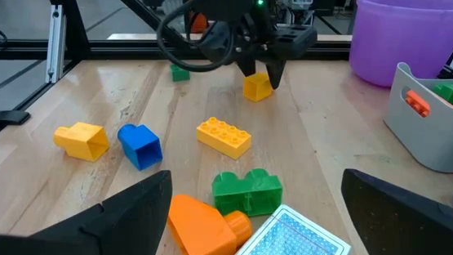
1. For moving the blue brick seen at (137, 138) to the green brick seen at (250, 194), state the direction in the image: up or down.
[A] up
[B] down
[B]
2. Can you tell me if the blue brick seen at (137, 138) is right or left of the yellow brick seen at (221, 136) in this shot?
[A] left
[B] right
[A]
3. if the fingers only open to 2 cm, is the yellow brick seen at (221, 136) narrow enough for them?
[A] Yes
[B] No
[B]
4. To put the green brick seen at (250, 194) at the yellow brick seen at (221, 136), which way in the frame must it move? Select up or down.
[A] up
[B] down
[A]
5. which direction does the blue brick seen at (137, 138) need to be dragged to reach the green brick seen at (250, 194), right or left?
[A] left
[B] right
[B]
